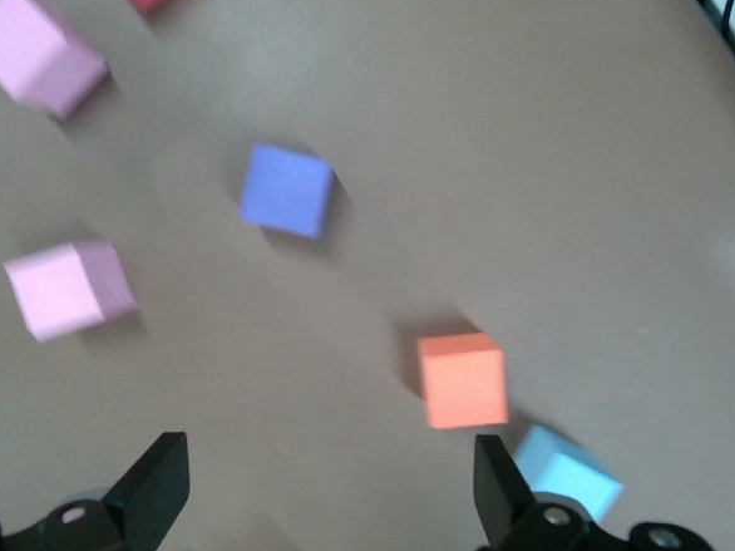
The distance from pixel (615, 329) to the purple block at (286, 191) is 323 millimetres.
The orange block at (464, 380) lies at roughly 395 millimetres from the camera.
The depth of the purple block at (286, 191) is 381 millimetres.
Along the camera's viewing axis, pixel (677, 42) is 425 millimetres out.
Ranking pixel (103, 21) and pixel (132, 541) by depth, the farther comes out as pixel (103, 21).
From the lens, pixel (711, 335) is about 450 millimetres away.
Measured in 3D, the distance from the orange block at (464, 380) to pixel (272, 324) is 182 millimetres.
